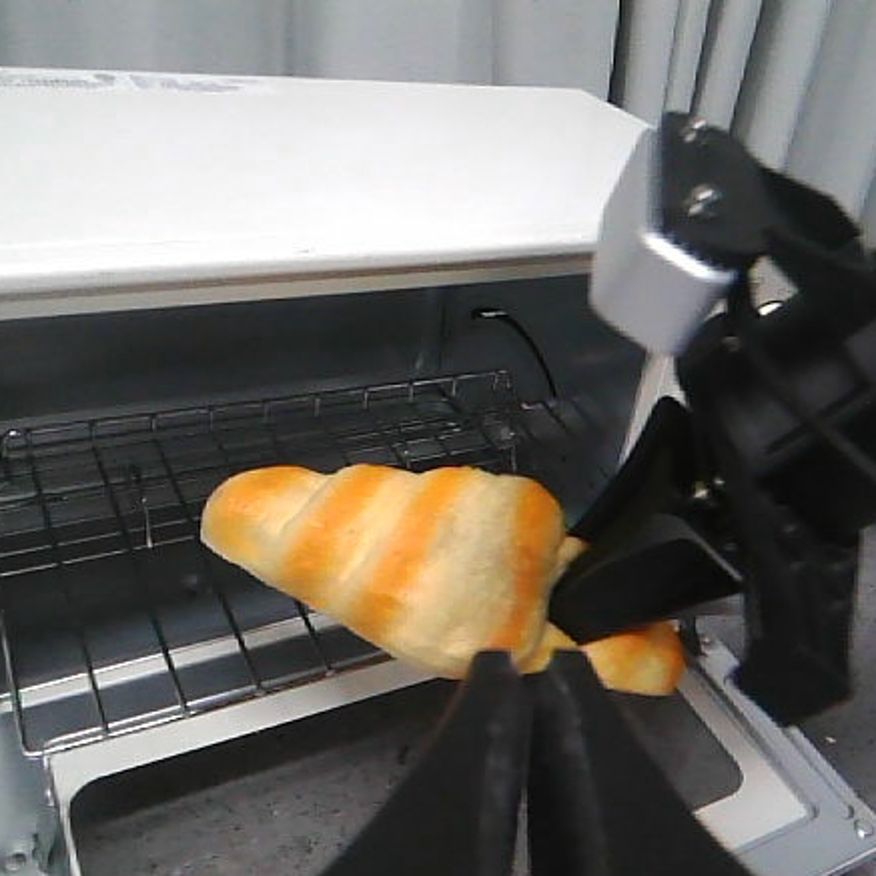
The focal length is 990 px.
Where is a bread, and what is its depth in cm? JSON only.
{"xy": [438, 562], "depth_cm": 27.8}
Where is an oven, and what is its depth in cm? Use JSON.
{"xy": [165, 289], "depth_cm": 27.8}
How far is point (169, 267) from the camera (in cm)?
27.2
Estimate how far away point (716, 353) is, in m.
0.254
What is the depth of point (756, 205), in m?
0.215
